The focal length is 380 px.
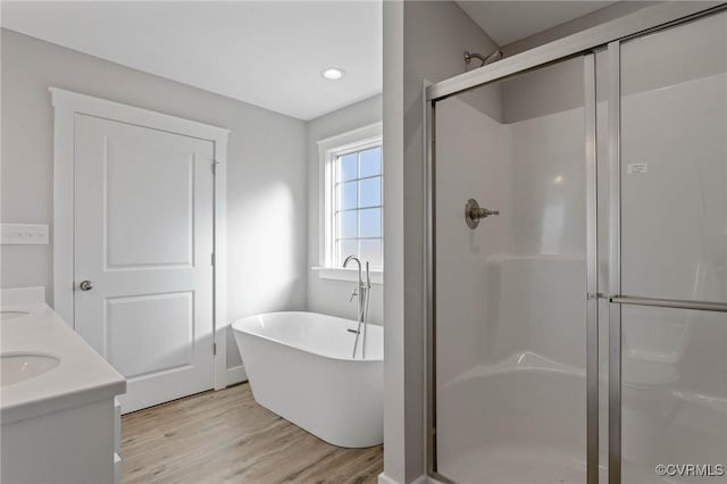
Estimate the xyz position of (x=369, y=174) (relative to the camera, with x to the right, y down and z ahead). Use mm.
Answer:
(55, -592, 3357)

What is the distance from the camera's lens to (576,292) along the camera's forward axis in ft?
6.54

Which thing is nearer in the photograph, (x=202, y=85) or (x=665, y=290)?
(x=665, y=290)

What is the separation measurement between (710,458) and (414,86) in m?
1.79

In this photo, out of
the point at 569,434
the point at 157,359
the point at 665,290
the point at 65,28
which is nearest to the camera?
the point at 665,290

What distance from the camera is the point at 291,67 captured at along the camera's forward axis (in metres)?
2.68

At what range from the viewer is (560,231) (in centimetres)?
201

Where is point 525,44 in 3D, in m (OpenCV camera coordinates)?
(1.01, -1.23, 2.40)

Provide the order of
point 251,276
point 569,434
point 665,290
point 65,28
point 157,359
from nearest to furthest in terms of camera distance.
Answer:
point 665,290 < point 569,434 < point 65,28 < point 157,359 < point 251,276

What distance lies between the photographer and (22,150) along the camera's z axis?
2270 mm

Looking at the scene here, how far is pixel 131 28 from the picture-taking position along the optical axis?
221cm

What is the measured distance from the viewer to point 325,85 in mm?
2975

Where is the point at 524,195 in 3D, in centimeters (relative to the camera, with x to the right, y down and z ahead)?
(89, -26, 213)

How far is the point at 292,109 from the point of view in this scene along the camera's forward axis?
3477mm

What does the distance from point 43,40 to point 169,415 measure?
2511mm

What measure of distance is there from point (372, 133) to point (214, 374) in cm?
234

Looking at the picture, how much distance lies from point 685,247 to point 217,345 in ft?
9.91

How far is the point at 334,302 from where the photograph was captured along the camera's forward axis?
3490 mm

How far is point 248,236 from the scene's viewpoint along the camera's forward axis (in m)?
3.36

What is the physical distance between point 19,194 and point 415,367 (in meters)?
2.46

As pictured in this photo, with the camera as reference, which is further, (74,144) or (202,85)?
(202,85)

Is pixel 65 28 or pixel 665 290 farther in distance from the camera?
pixel 65 28

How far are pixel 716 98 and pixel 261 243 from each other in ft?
10.0
